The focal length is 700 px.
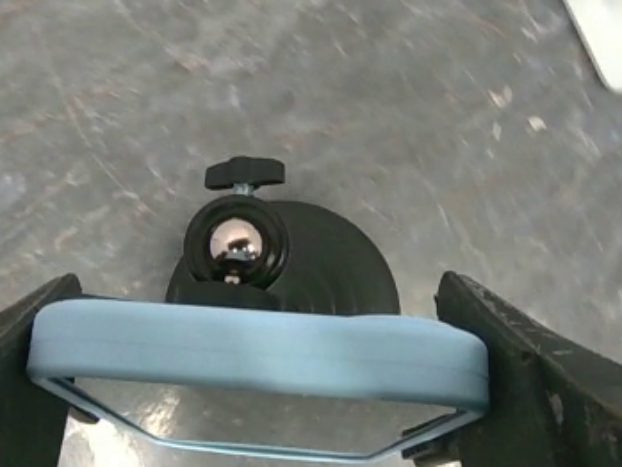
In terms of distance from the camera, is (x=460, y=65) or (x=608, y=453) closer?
(x=608, y=453)

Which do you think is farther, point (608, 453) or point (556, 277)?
point (556, 277)

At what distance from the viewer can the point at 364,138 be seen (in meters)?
0.368

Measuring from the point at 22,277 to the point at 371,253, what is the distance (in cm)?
17.3

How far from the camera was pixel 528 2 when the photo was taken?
1.270 ft

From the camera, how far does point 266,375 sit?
101mm

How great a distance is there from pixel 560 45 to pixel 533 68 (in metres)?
0.021

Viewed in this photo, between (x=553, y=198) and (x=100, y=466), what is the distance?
269 millimetres

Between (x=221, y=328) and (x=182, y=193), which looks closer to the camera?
(x=221, y=328)

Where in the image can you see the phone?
[257, 359]

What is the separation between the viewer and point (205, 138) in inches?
13.99

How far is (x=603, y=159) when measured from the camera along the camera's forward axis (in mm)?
387

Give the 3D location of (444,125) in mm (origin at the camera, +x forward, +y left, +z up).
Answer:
(375, -71, 58)

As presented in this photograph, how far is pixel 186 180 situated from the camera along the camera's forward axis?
13.88 inches

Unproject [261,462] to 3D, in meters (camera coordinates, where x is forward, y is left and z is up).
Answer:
(0.349, 0.025, -0.113)

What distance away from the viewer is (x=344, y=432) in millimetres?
138

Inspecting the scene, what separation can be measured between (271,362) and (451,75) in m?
0.306

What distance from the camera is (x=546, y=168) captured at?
1.252 feet
